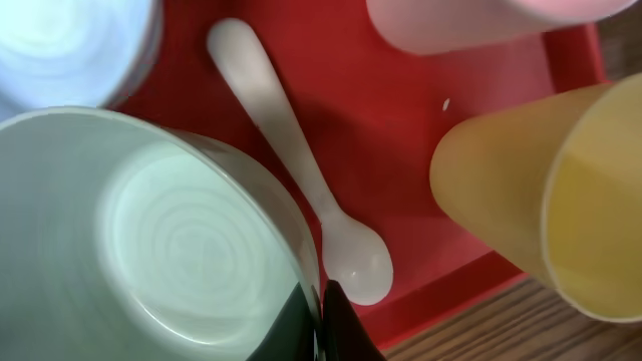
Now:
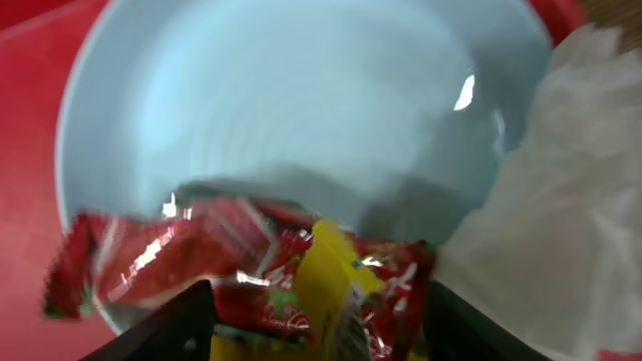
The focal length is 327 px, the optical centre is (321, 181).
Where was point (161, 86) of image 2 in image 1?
out of view
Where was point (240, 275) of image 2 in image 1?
out of view
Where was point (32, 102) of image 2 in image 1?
out of view
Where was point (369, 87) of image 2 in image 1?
out of view
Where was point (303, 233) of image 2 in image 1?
out of view
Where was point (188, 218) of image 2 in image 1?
out of view
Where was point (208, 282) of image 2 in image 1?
on the gripper
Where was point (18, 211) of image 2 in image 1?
out of view
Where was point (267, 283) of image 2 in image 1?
out of view
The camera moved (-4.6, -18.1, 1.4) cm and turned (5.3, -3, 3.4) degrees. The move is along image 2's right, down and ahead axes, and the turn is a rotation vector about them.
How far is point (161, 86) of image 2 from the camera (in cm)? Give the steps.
Same point in image 1: out of view, so can't triangulate
Depth by eye ≈ 12.0 cm
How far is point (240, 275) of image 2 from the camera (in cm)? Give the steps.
Same point in image 1: out of view, so can't triangulate
Depth by eye ≈ 9.4 cm
